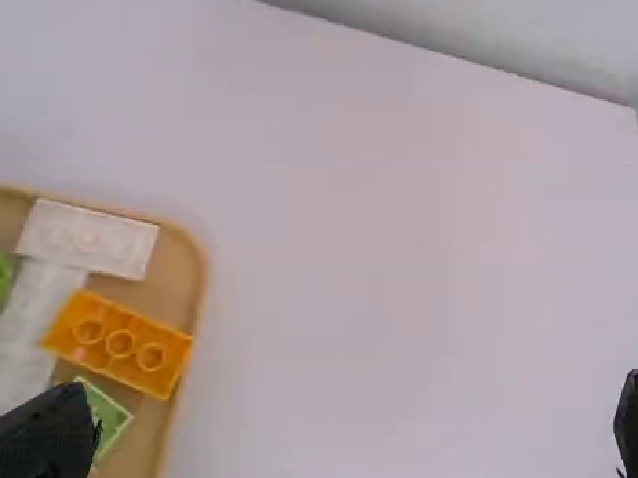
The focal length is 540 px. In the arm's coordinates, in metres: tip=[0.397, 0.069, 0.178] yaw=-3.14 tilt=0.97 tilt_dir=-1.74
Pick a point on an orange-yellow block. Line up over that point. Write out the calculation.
Orange-yellow block: pixel (97, 332)
Going straight down, the gripper lands at: (254, 465)
Gap right in the picture ≈ -0.083 m
Gap up in the picture ≈ 0.056 m
Picture right, in the arm's axes = (cos(yaw), sin(yaw)) = (cos(-3.14), sin(-3.14)) = (-1.000, -0.002)
Picture up, in the arm's axes = (-sin(yaw), cos(yaw)) = (0.002, -1.000)
Move = gap right × picture right + gap up × picture up = -0.083 × (-1.000, -0.002) + 0.056 × (0.002, -1.000) = (0.083, -0.056) m
Target = tip + move = (0.397, 0.069) + (0.083, -0.056) = (0.480, 0.013) m
Distance to move = √(0.083² + (-0.056)²) = 0.100 m
Lined up before the move (within 0.02 m)? 0.100 ≥ 0.02, so no
